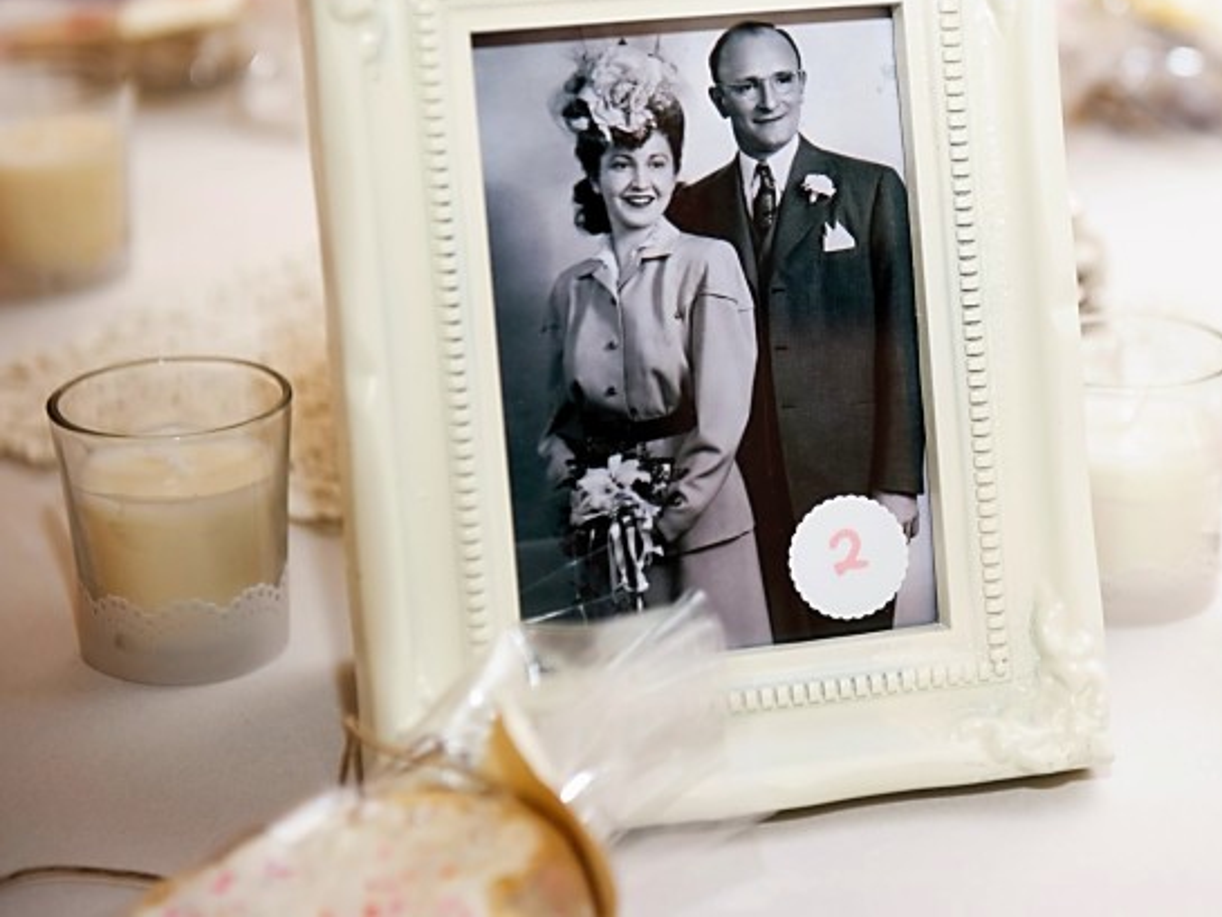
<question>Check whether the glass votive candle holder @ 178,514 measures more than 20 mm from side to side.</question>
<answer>yes</answer>
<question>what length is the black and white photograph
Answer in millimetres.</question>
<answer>about 136 mm</answer>
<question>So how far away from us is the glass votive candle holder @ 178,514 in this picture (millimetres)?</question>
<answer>about 649 mm</answer>
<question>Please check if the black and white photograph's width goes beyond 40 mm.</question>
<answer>yes</answer>
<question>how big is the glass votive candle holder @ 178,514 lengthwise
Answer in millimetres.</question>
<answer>about 76 mm</answer>
